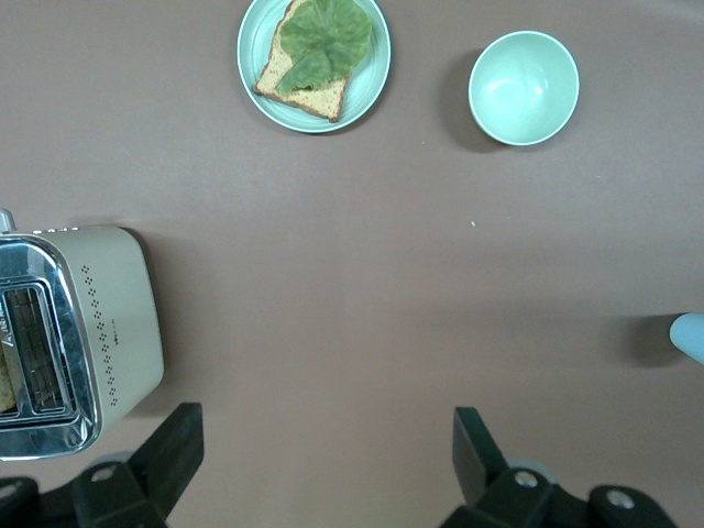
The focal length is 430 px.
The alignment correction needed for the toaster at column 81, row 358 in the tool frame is 285 mm to the left and 60 mm down.
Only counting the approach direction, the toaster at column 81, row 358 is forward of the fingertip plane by 287 mm.
